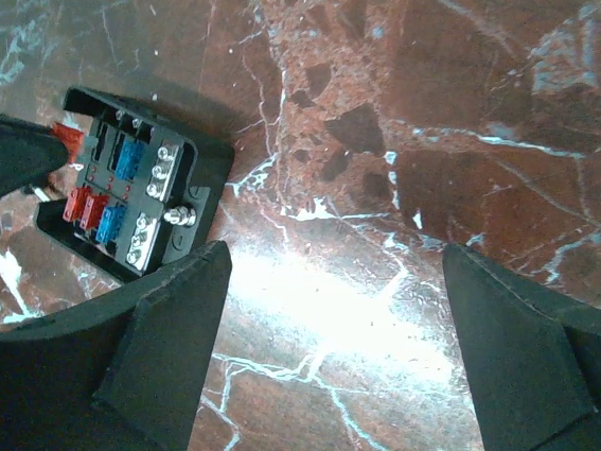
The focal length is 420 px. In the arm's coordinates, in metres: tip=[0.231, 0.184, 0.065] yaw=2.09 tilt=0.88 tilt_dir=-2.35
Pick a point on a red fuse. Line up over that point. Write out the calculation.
Red fuse: pixel (75, 204)
Spot straight below the gripper: (363, 232)
Offset right in the image ≈ -0.147 m
Offset up in the image ≈ 0.014 m
Image right, in the arm's axes = (cos(yaw), sin(yaw)) = (cos(2.09), sin(2.09)) = (-0.496, 0.868)
Image up, in the arm's axes = (-sin(yaw), cos(yaw)) = (-0.868, -0.496)
Move = offset right * image right + offset up * image up = -0.147 * (-0.496, 0.868) + 0.014 * (-0.868, -0.496) = (0.061, -0.135) m
Target = tip + move = (0.231, 0.184) + (0.061, -0.135) = (0.292, 0.049) m
Distance to move = sqrt(0.061^2 + (-0.135)^2) = 0.148 m
Lined up before the move (within 0.02 m)? 0.148 >= 0.02, so no
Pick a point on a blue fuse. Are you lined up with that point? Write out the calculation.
Blue fuse: pixel (113, 214)
Spot straight below the gripper: (363, 232)
Offset right in the image ≈ -0.128 m
Offset up in the image ≈ 0.008 m
Image right, in the arm's axes = (cos(yaw), sin(yaw)) = (cos(2.09), sin(2.09)) = (-0.496, 0.868)
Image up, in the arm's axes = (-sin(yaw), cos(yaw)) = (-0.868, -0.496)
Move = offset right * image right + offset up * image up = -0.128 * (-0.496, 0.868) + 0.008 * (-0.868, -0.496) = (0.057, -0.115) m
Target = tip + move = (0.231, 0.184) + (0.057, -0.115) = (0.288, 0.069) m
Distance to move = sqrt(0.057^2 + (-0.115)^2) = 0.128 m
Lined up (within 0.02 m)? 0.128 >= 0.02, so no
